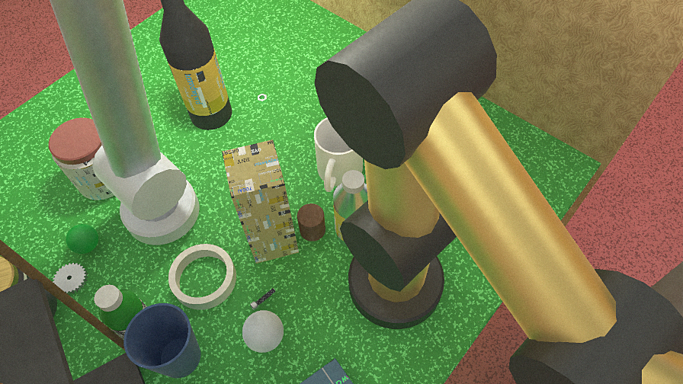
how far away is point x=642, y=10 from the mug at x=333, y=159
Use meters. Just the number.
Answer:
0.460
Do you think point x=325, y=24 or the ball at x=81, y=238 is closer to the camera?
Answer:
ball at x=81, y=238
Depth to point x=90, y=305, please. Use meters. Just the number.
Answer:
0.815
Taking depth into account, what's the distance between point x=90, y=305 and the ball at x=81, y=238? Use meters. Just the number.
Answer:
0.101
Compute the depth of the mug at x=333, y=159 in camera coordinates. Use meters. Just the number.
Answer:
0.847
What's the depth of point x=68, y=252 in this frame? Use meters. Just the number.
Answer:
0.861
